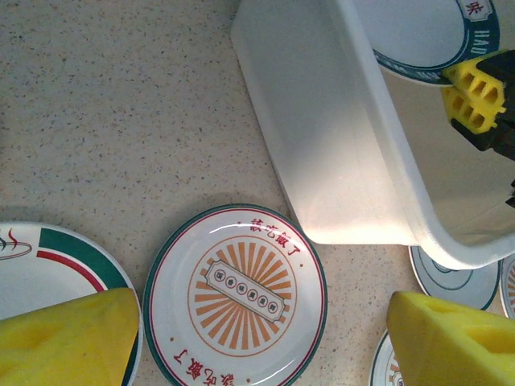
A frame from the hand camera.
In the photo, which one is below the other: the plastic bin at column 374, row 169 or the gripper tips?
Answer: the gripper tips
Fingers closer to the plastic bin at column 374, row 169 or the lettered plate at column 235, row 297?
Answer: the plastic bin
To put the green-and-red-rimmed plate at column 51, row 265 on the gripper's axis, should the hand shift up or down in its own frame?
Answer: down
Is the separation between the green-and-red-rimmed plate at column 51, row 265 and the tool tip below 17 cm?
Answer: no
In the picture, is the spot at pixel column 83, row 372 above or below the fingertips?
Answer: below
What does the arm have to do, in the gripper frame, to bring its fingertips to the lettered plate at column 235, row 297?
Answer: 2.5 cm to the left, then 15.2 cm down, then 15.2 cm forward
